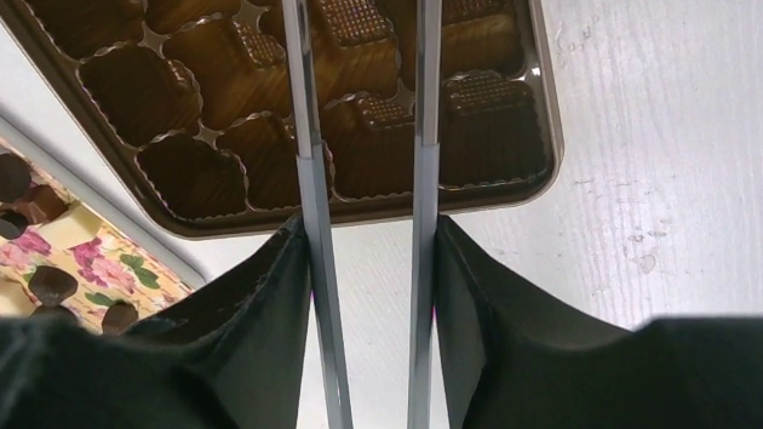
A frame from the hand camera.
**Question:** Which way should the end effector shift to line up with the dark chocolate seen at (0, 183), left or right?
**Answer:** Looks like left.

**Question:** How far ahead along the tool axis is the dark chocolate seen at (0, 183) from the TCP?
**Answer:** That'd be 100 millimetres.

